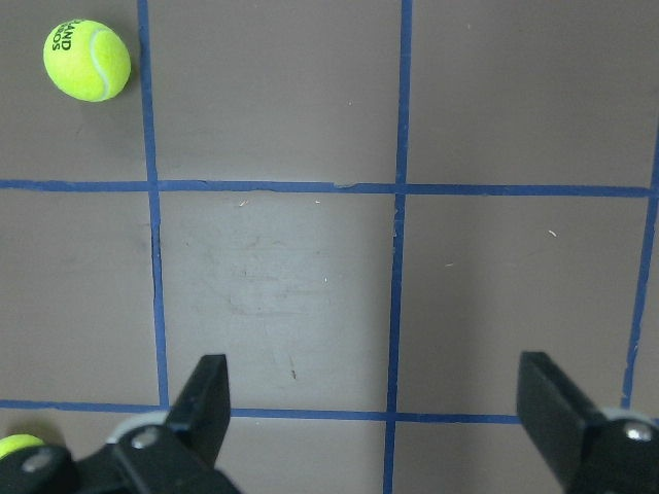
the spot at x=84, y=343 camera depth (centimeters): 49.9
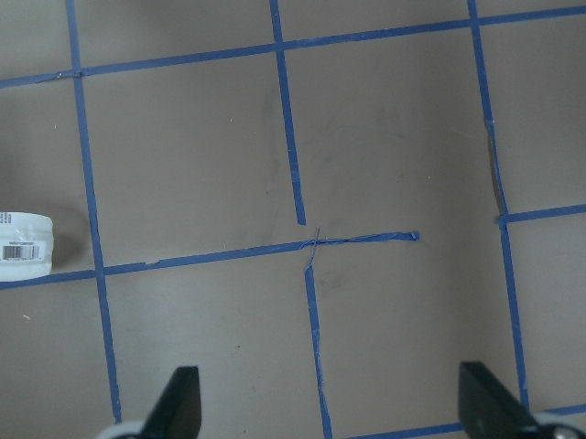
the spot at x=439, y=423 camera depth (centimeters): 50.3
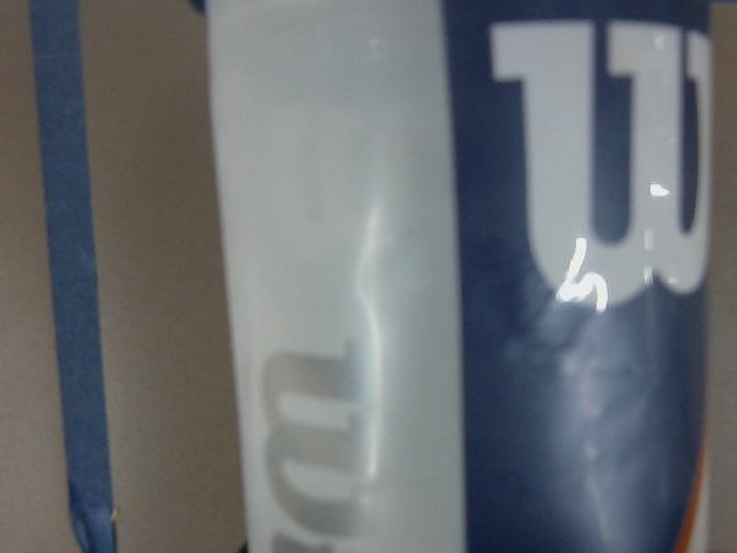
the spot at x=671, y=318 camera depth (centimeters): 9.1
